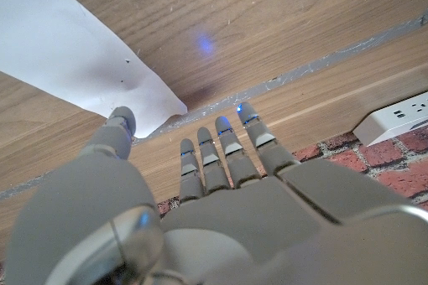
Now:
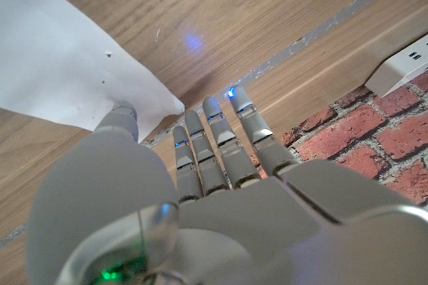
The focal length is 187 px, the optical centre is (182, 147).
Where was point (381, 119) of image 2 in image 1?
[362, 167]
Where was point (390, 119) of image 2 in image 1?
[371, 169]
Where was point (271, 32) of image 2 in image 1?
[247, 68]
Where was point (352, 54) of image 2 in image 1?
[335, 101]
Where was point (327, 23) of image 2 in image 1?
[304, 70]
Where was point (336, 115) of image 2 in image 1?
[322, 155]
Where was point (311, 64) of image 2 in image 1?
[292, 102]
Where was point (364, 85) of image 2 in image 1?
[352, 131]
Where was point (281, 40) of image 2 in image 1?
[258, 76]
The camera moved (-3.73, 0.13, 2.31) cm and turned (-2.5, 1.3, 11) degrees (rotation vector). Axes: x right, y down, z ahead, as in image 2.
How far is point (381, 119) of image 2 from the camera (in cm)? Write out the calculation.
Same point in image 1: (362, 167)
Lens distortion: small
Corrected for the turn = (362, 167) rotated by (2.5, -1.3, -11) degrees = (354, 125)
Shift in x = 354 - 381 = -27 px
Pixels from centre = 354 - 182 = 172 px
Depth = (focal length × move right - pixels from centre × move ahead) / shift = (187 × (-3.73) - 172 × 2.31) / (-27) = (-697.51 - 397.32) / (-27) = -1094.83 / (-27) = 40.5 cm
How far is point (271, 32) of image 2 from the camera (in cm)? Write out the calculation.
Same point in image 1: (247, 68)
Lens distortion: small, but non-square pixels can throw off triangulation
Depth ≈ 18.4 cm
